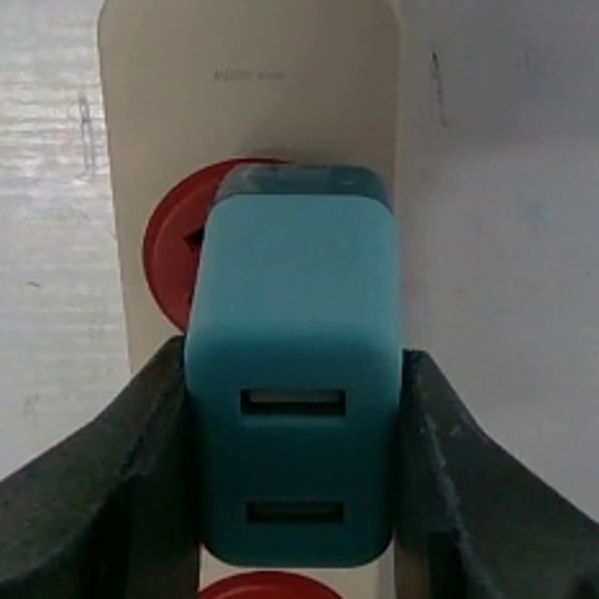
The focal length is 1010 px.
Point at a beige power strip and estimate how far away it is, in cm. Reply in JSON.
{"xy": [247, 37], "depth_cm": 14.6}
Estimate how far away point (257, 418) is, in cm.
12.1
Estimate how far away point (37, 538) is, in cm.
7.8
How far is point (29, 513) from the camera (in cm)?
8.5
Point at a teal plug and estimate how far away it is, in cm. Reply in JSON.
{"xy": [293, 357], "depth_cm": 11.7}
